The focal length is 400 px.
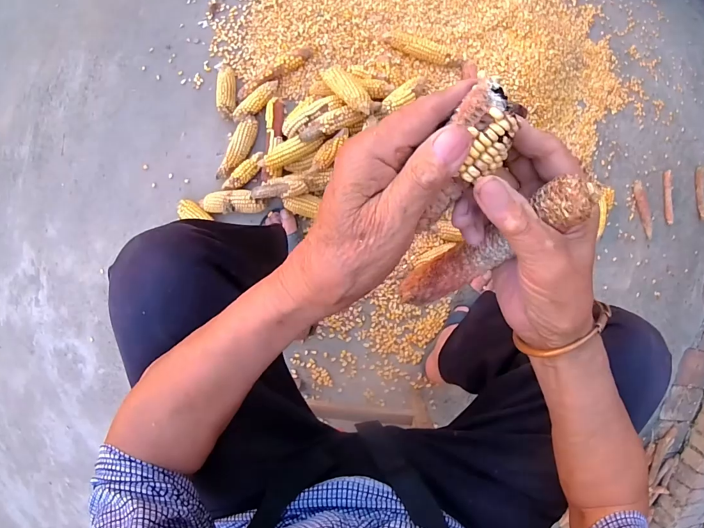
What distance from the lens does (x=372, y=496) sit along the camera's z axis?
0.338 metres

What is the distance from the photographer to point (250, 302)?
0.738ft

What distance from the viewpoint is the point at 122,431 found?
0.241m

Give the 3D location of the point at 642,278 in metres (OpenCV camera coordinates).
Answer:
(0.673, 0.029, 0.738)

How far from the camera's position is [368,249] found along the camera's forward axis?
0.608 feet

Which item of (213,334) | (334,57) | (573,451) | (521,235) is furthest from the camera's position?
(334,57)

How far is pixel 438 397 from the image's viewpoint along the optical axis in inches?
30.90

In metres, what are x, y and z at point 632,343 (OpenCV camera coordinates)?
(0.259, 0.075, 0.294)

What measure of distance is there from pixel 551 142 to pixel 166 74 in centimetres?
80.8

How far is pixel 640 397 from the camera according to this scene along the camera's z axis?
292mm

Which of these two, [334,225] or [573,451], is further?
[573,451]

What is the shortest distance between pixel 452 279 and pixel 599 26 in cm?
88.3

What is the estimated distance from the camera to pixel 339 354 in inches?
30.26

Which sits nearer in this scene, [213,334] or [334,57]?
[213,334]

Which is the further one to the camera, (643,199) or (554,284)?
(643,199)

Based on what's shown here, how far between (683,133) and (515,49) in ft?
1.684

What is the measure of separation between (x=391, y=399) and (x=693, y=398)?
0.894 meters

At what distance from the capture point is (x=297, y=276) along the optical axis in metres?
0.205

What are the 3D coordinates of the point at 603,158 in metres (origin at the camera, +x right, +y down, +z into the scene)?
(0.541, -0.242, 0.713)

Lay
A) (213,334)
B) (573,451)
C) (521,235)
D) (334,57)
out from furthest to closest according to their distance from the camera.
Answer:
(334,57), (573,451), (213,334), (521,235)

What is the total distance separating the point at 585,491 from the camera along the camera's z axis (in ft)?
0.853

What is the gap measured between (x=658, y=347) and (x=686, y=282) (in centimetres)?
71.3

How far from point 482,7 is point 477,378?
73.6cm
